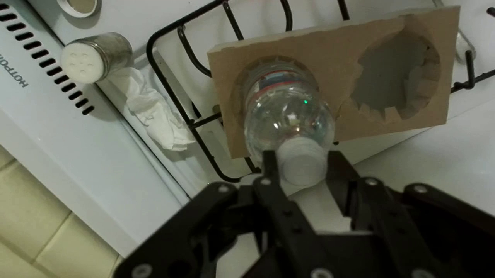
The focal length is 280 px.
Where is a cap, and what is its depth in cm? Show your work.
Position in the image: (301, 155)
Opposite edges: (297, 137), (308, 186)
Apparent span = √((308 - 297)² + (186 - 137)²) = 50 px
Actual span ≈ 2.9 cm
Distance from the camera = focal length · actual span / apparent span = 280 · 2.9 / 50 = 16.2 cm
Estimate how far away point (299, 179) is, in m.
0.163
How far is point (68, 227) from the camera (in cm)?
32.5
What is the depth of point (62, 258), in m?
0.300
